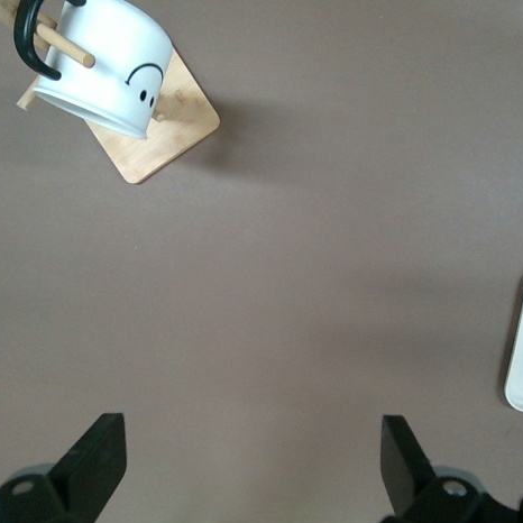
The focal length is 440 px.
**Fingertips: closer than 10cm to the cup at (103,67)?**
No.

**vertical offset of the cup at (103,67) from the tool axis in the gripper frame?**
20.4cm up.

